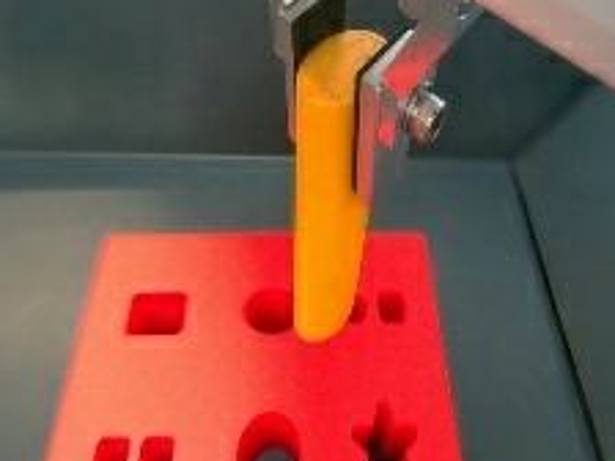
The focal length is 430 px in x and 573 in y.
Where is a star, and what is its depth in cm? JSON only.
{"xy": [385, 443], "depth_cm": 26.2}
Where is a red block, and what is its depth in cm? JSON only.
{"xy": [190, 404], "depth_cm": 24.6}
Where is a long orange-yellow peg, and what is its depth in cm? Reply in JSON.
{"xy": [330, 220], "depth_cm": 14.9}
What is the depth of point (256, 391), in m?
0.25
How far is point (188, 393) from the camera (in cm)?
25.0
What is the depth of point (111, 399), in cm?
24.6
